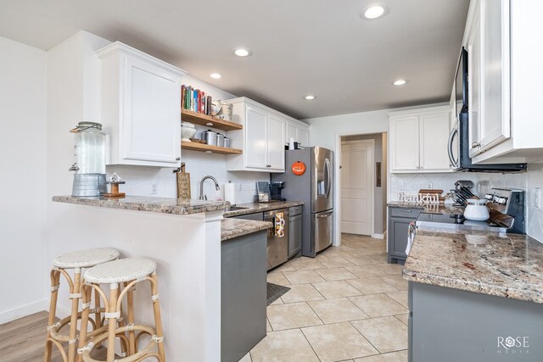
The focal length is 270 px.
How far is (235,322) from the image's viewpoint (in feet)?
5.80

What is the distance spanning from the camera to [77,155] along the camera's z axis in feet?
6.73

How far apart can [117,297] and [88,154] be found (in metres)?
1.27

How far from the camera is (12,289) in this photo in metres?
2.37

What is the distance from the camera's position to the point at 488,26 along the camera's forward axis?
120cm

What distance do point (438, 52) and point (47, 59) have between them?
12.0ft

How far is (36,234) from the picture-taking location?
2500 mm

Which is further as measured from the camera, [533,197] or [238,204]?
[238,204]

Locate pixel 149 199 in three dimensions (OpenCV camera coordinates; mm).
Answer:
(-783, 120, 1736)

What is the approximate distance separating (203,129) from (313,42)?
1.67m

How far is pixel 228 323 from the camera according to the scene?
171cm

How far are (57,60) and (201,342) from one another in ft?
8.74

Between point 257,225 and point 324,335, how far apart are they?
107 cm

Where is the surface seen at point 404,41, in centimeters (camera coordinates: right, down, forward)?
(115, -120, 234)

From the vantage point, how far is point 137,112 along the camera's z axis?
2.21 metres

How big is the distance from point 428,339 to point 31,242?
124 inches

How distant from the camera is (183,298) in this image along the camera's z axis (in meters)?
1.51

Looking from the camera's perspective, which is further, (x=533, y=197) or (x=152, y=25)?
(x=152, y=25)

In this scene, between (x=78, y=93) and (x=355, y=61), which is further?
(x=355, y=61)

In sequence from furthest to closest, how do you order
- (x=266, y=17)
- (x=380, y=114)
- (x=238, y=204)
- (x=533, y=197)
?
(x=380, y=114)
(x=238, y=204)
(x=266, y=17)
(x=533, y=197)

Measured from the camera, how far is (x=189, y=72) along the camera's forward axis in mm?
3014

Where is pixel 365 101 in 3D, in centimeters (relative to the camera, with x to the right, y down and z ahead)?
(141, -120, 407)

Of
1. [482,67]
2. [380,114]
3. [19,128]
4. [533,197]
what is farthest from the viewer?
[380,114]
